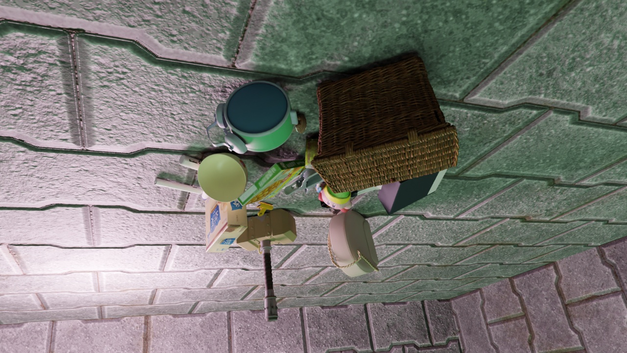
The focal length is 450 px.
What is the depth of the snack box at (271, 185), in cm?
107.2
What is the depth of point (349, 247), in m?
1.430
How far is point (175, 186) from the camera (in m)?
1.159
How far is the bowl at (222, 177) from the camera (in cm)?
106.1
